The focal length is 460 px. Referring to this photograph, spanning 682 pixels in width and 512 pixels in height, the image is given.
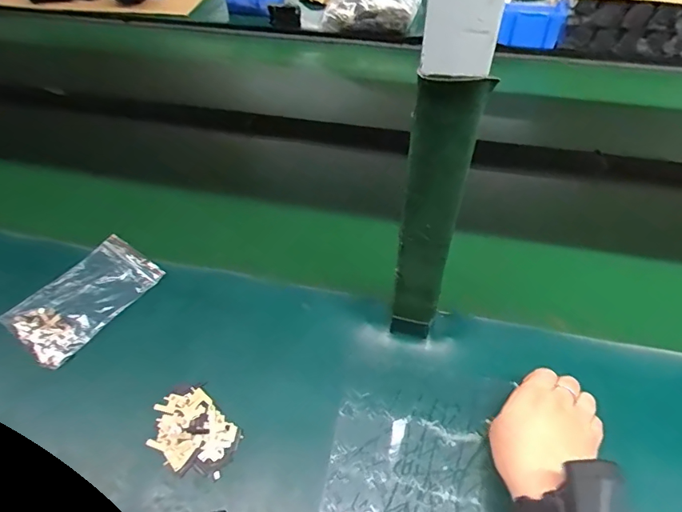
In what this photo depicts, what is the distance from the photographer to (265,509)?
1.256 ft

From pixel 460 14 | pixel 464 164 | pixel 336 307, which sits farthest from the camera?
pixel 336 307

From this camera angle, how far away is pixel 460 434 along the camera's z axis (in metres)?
0.421

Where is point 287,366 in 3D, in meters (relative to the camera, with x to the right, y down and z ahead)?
(-0.054, 0.110, 0.459)

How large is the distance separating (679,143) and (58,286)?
3.231 feet

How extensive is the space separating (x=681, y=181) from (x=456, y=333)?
459mm

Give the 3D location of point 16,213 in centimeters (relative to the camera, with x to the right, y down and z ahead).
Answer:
(-43.3, -5.7, 61.4)

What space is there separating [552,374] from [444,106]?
0.915 ft

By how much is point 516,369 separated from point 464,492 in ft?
0.434

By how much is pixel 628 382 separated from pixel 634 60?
2.263ft

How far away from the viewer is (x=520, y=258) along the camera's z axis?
60.1cm

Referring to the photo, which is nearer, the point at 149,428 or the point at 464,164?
the point at 464,164

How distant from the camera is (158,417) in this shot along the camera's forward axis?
0.414 m

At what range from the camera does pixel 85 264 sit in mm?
499

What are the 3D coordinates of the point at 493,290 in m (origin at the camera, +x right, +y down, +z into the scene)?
(0.200, 0.046, 0.600)

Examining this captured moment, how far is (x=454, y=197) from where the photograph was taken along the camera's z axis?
33.0 centimetres

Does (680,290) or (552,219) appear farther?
(552,219)

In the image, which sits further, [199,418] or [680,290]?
[680,290]

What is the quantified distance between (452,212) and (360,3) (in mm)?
669

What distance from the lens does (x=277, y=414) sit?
42.9 centimetres

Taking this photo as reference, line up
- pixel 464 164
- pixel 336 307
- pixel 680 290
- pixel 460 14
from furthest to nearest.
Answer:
pixel 680 290 > pixel 336 307 > pixel 464 164 > pixel 460 14

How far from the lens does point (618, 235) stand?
73.2 cm

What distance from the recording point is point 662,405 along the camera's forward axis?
0.426m
